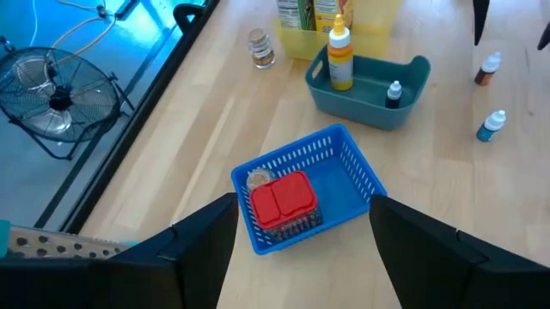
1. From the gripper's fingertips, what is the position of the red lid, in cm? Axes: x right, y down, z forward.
[-0.4, 2.3, 17.5]
